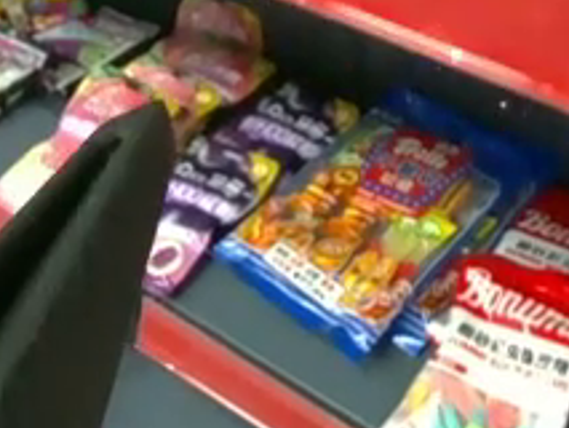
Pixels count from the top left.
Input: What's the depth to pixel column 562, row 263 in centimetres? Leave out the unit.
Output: 67.3
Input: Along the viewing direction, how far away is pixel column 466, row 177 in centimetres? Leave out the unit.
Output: 72.6
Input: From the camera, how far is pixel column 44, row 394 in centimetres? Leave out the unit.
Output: 9.4
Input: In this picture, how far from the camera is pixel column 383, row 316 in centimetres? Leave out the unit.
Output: 64.9
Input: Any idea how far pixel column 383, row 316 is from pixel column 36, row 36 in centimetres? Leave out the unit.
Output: 56.7
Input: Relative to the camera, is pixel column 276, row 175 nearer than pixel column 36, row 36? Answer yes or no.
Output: Yes.
